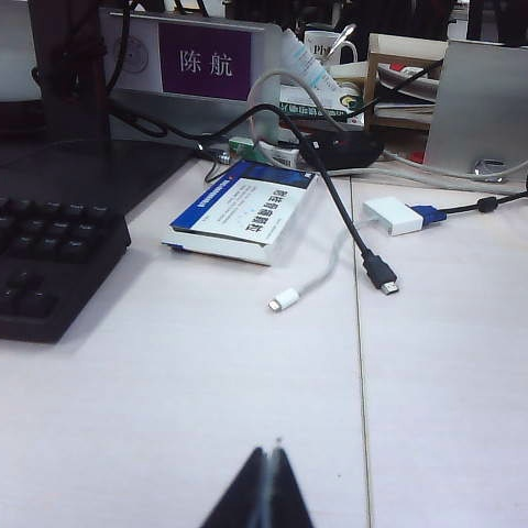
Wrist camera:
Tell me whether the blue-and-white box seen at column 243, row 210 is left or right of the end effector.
left
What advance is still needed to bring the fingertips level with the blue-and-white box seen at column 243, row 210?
37.4 cm
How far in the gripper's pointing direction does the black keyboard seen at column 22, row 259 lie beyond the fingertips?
25.3 cm
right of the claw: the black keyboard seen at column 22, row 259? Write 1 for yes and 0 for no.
0
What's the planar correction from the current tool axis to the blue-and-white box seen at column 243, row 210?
6.5 cm left and 10.5 cm down
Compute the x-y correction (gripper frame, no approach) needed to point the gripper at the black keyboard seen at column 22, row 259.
20.6 cm left and 9.2 cm down
